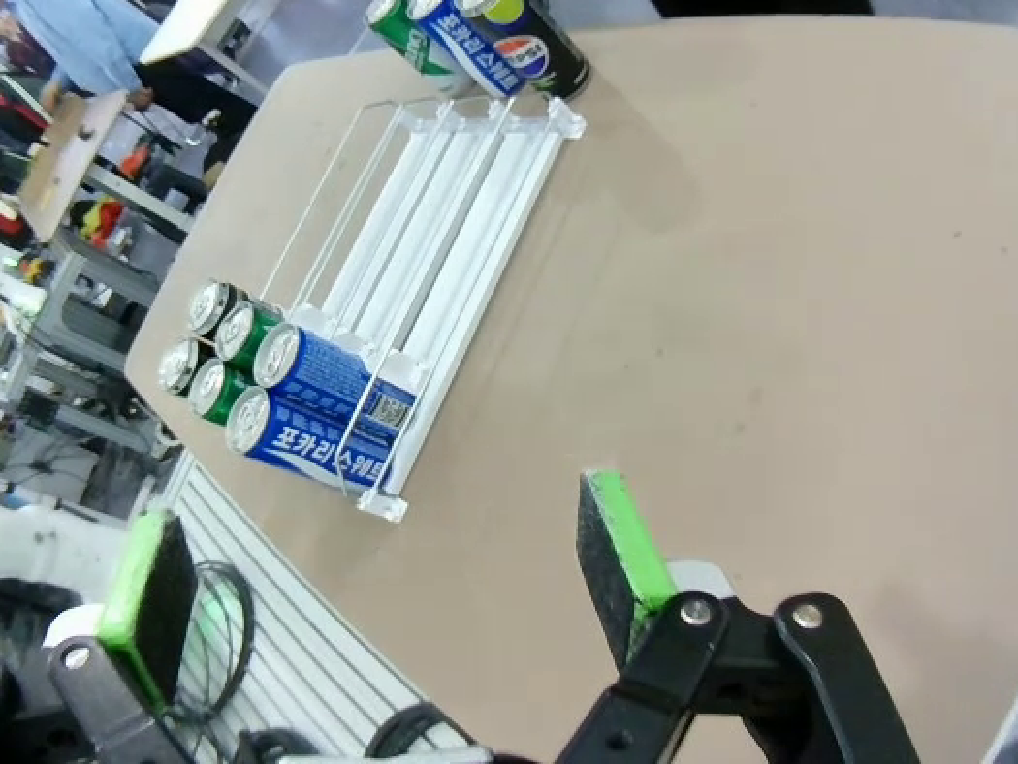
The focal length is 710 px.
Comparing the rack at pixel (x=402, y=278) with the blue can at pixel (x=276, y=433), the object at greater depth is the rack.
The true width of the blue can at pixel (x=276, y=433) is 5.0 cm.
